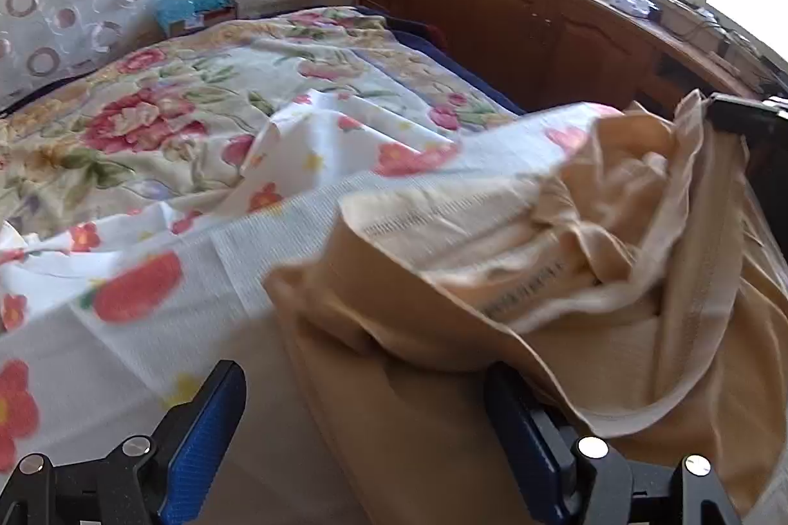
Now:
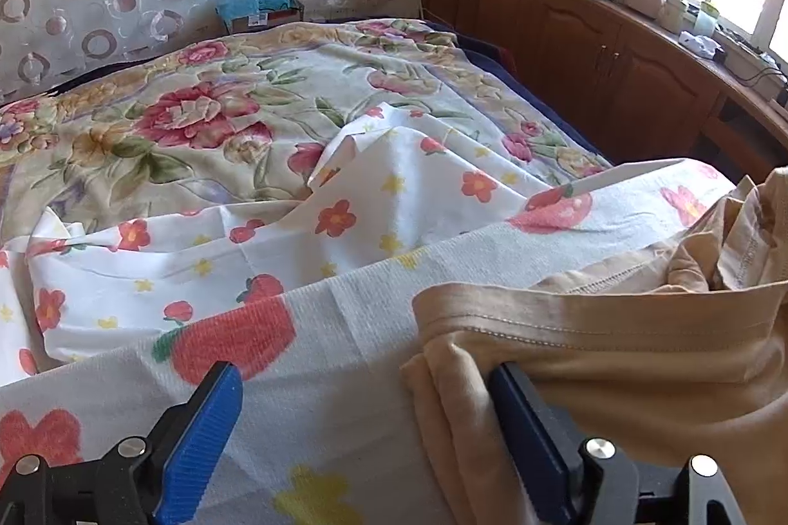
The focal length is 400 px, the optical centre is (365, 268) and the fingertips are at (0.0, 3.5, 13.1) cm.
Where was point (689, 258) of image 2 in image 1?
[561, 184]
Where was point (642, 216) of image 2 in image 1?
[517, 154]
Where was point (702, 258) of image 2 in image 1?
[575, 185]
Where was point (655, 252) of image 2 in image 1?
[519, 178]
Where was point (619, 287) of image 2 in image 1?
[466, 209]
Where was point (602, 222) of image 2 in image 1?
[469, 162]
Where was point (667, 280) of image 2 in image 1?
[535, 206]
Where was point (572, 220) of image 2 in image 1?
[436, 163]
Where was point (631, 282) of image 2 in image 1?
[484, 205]
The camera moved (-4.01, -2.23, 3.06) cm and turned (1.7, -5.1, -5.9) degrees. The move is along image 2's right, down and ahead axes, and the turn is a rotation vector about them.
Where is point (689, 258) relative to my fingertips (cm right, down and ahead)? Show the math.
Same point in image 1: (561, 184)
Lens distortion: too large to triangulate
Estimated depth ≈ 14.2 cm
Right of the camera ≈ 15.3 cm
Down from the camera ≈ -0.5 cm
From the fingertips = (right, down, depth) - fingertips = (15.3, -0.5, 14.2) - (0.0, 3.5, 13.1) = (15.3, -4.0, 1.1) cm
Is that point where the fingertips would close? no
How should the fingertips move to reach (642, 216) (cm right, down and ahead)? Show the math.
Same point in image 1: (517, 154)
Lens distortion: too large to triangulate
Estimated depth ≈ 18.9 cm
Right of the camera ≈ 16.1 cm
Down from the camera ≈ -3.0 cm
From the fingertips = (right, down, depth) - fingertips = (16.1, -3.0, 18.9) - (0.0, 3.5, 13.1) = (16.1, -6.5, 5.8) cm
Is that point where the fingertips would close? no
